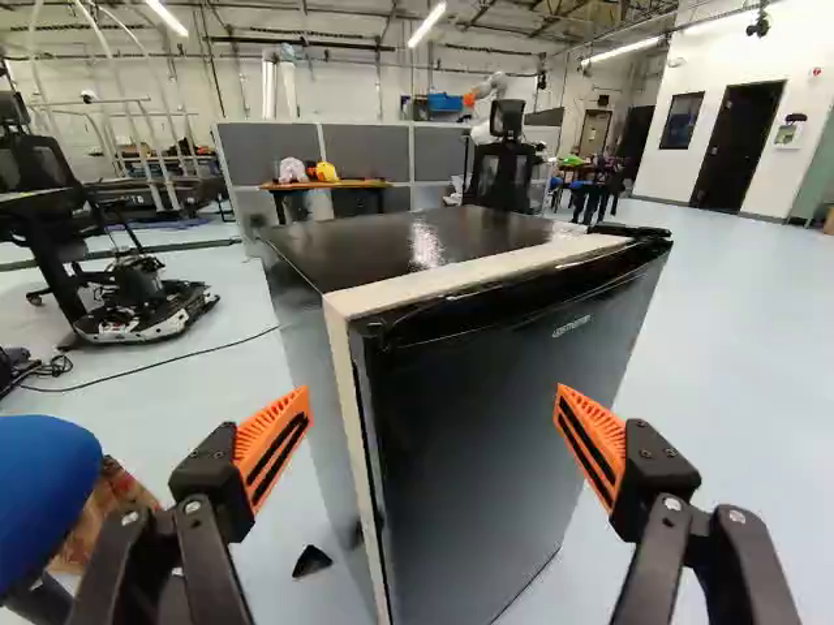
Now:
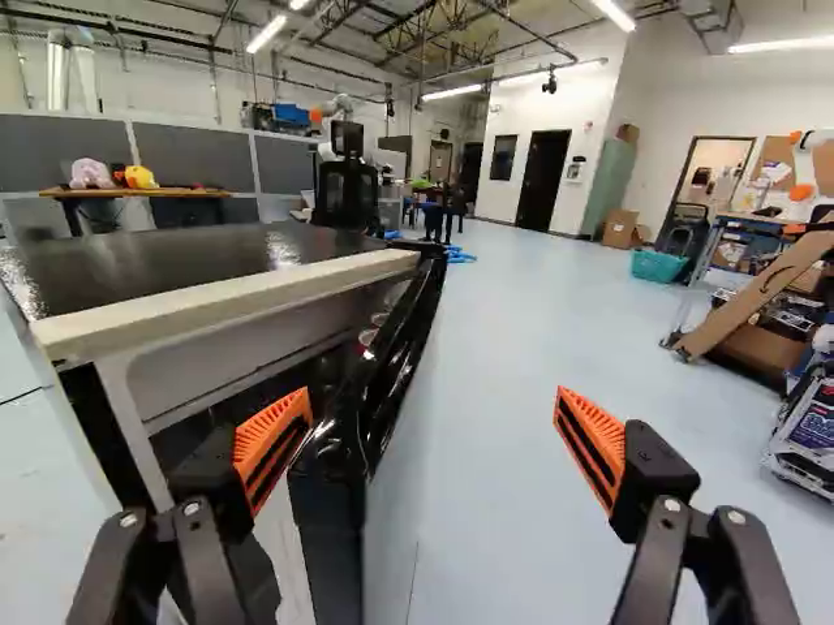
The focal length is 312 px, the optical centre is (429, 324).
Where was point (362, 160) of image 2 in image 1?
[521, 140]
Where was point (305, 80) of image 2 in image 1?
[457, 65]
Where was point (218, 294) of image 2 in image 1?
[461, 279]
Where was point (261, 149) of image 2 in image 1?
[418, 139]
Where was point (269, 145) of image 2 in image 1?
[425, 134]
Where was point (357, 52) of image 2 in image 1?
[510, 26]
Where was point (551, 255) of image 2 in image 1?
[745, 244]
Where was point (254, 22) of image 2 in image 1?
[415, 16]
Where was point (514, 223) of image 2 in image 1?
[688, 202]
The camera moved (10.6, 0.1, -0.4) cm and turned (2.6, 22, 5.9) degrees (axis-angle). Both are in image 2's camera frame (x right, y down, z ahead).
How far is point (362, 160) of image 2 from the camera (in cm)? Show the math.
Same point in image 1: (521, 140)
Lens distortion: small
Without the rotation = (521, 140) rotated by (-2.6, -22, -5.9) degrees = (380, 161)
Disparity in x = 380 - 362 = 18 px
Pixels from centre = 380 - 429 = -49 px
Depth = (focal length * move right - pixels from centre * move ahead) / disparity = (312 * 10.6 - (-49) * (-0.4)) / 18 = (3307.2 - 19.6) / 18 = 3287.6 / 18 = 182.6 cm
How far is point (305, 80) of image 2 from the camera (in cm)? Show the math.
Same point in image 1: (457, 65)
Lens distortion: small
Without the rotation = (457, 65) rotated by (-2.6, -22, -5.9) degrees = (308, 79)
Disparity in x = 308 - 305 = 3 px, too small to triangulate
Estimated depth ≈ 621.9 cm
